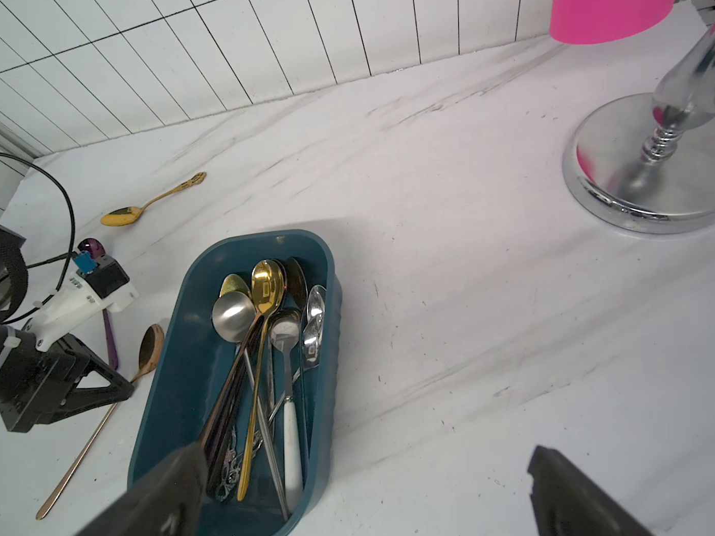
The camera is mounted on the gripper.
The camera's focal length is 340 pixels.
Ignoring sideways offset, the dark teal storage box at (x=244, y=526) is ahead of the fingertips along the approach axis by 9.8 cm.
The left/right gap between the gripper fingers and the dark teal storage box measures 9.8 cm left.
